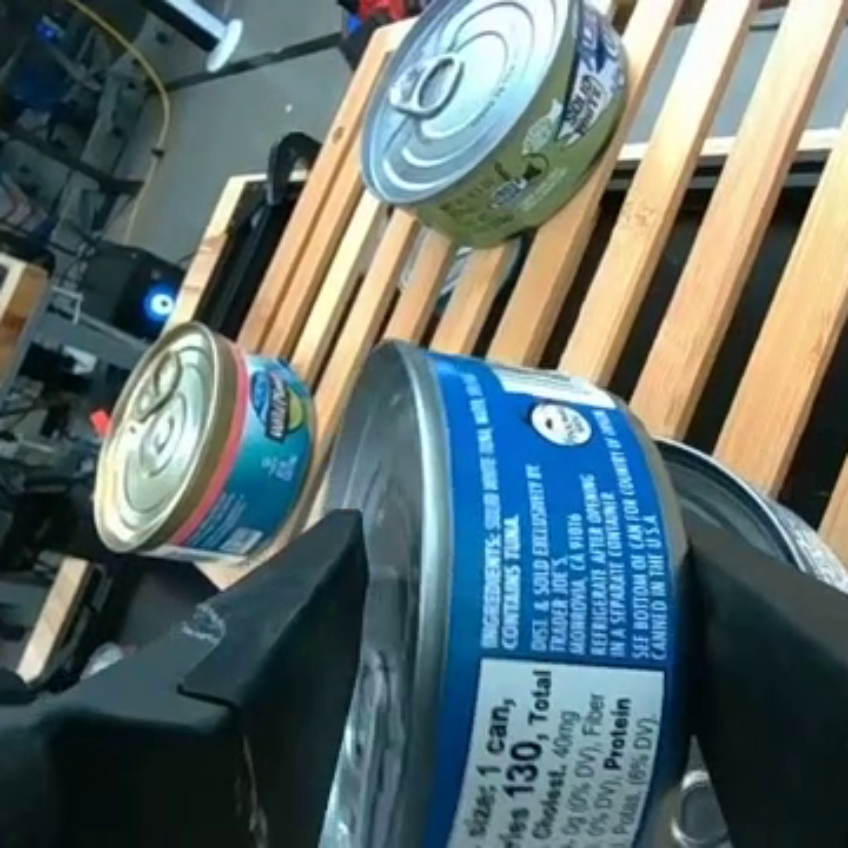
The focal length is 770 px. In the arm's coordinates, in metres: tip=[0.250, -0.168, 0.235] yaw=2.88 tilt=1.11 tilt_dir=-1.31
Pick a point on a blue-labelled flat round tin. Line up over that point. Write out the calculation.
Blue-labelled flat round tin: pixel (491, 590)
Spot straight below the gripper: (526, 546)
Gap right in the image ≈ 0.012 m (measured parallel to the ground, though from here the point appears left of the landing spot)
Gap up in the image ≈ -0.013 m
Image right, in the arm's axes = (cos(yaw), sin(yaw)) = (cos(2.88), sin(2.88)) = (-0.966, 0.259)
Image up, in the arm's axes = (-sin(yaw), cos(yaw)) = (-0.259, -0.966)
Move = gap right * image right + gap up * image up = 0.012 * (-0.966, 0.259) + (-0.013) * (-0.259, -0.966) = (-0.008, 0.016) m
Goal = tip + move = (0.250, -0.168) + (-0.008, 0.016) = (0.242, -0.152) m
Length of the move = sqrt((-0.008)^2 + 0.016^2) = 0.018 m
Lined up already (within 0.02 m)? 0.018 < 0.02, so yes
